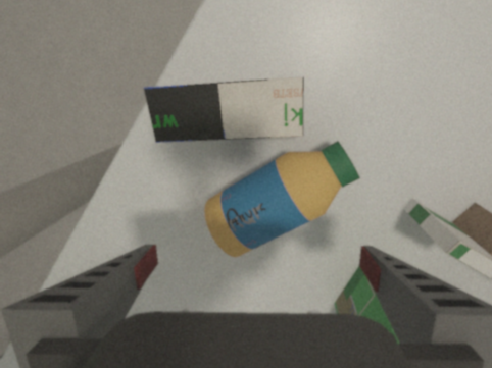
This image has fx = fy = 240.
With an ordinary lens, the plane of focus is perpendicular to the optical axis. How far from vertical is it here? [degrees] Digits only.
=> 65
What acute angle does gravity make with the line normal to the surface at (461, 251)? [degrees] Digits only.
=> 1
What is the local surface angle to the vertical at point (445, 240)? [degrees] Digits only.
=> 0
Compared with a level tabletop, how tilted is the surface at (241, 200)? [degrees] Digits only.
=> 47
